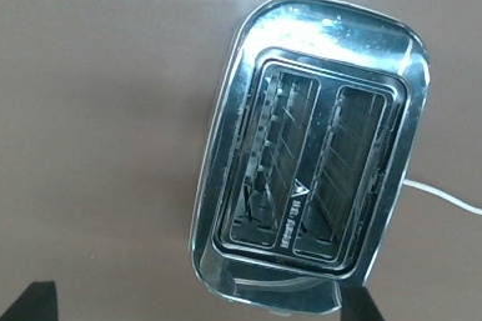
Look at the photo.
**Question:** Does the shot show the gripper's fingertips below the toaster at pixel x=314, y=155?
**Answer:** Yes.

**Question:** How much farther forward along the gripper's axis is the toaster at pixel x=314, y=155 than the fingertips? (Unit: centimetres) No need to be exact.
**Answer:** Approx. 21 cm.

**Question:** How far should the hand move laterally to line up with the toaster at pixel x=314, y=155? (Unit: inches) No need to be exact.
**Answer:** Right 3 in.

